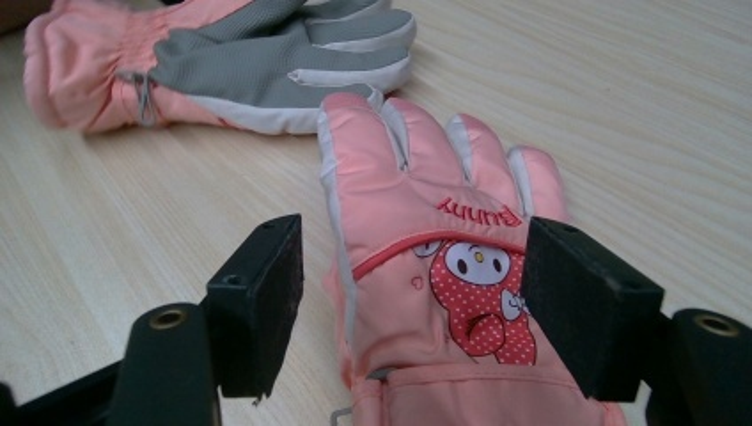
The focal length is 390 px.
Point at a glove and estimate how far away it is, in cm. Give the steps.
Position in the image: (217, 63)
Endpoints: (27, 66), (408, 66)
Size in the image = 408 − 27 = 381 px
Physical size ≈ 20.4 cm
Distance from the camera = focal length × physical size ÷ size in the image = 390 × 20.4 ÷ 381 = 20.9 cm
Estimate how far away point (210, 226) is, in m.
0.19
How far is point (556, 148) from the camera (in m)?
0.21
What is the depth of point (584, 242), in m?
0.08
